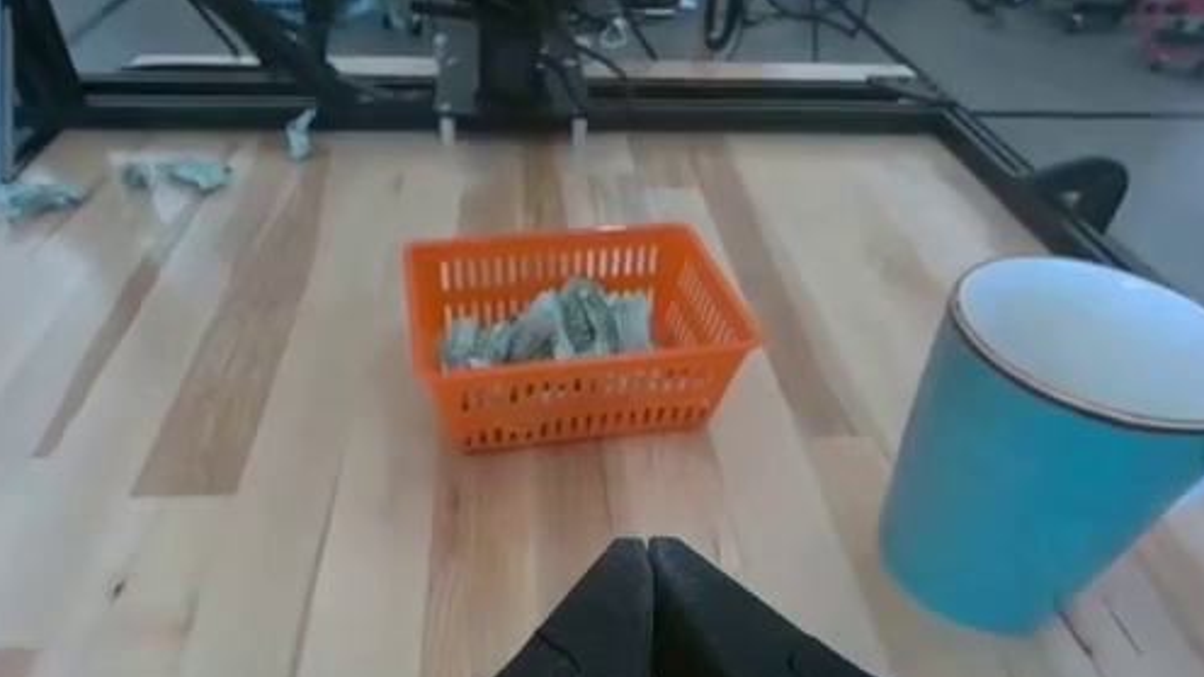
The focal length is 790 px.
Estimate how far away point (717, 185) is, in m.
0.586
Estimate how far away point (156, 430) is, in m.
0.371
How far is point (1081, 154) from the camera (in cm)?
275.7
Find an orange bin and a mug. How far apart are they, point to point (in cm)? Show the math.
Orange bin: pixel (523, 404), depth ≈ 34.7 cm
Mug: pixel (1098, 404), depth ≈ 22.6 cm
Difference in the image plane ≈ 17.3 cm
Depth difference = 34.7 - 22.6 = 12.1 cm
Distance = sqrt(difference in the image plane^2 + depth difference^2) = sqrt(17.3^2 + 12.1^2) = 21.1 cm
